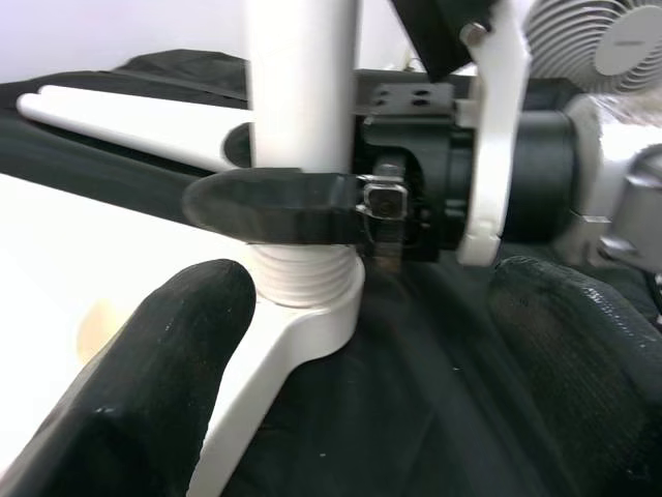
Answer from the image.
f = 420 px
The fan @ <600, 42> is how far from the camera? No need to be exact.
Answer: 47 cm
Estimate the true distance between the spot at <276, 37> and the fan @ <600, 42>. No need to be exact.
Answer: 48 cm
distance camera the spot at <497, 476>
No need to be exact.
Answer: 16 cm
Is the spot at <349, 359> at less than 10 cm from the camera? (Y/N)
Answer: N
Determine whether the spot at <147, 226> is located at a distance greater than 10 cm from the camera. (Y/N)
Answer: Y
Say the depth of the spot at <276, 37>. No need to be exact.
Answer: 14 cm
